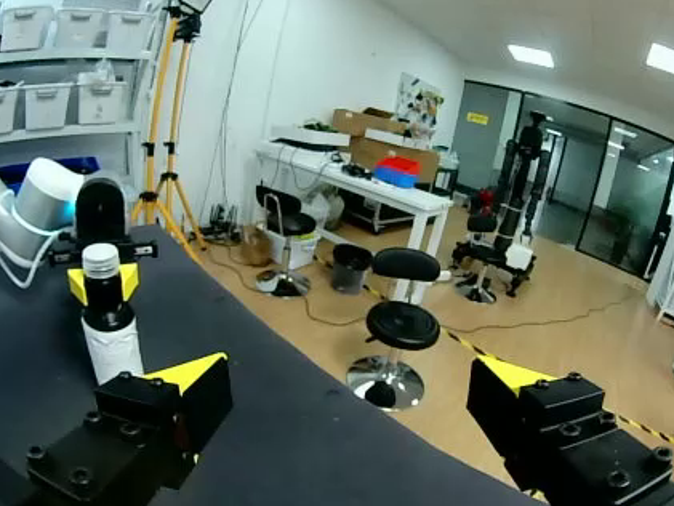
distance from camera to the spot at pixel (423, 269)? ~4.7 feet
What is the distance between the spot at pixel (200, 69) and the spot at pixel (389, 162), measured point to point? ~5.2 feet
How far is the spot at pixel (200, 69) from where the picture was taken? ~6.9 feet
The spot at pixel (437, 213) — depth? ~6.2 feet
How far would I have to move to get from the spot at pixel (423, 269) to the spot at pixel (444, 31) in a straight line? ~12.3 feet
How far away from the viewer does the spot at pixel (276, 202) sit? ~5.9 feet
Which one is deeper in the image, the spot at pixel (389, 162) or the spot at pixel (444, 31)? the spot at pixel (444, 31)
